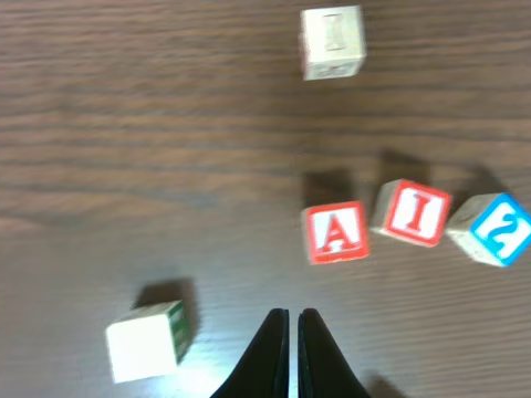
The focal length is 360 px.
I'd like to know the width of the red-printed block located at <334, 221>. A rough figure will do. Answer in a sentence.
The red-printed block located at <334, 221> is approximately 33 millimetres in width.
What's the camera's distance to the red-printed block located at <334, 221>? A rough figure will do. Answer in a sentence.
The red-printed block located at <334, 221> has a depth from the camera of 189 millimetres.
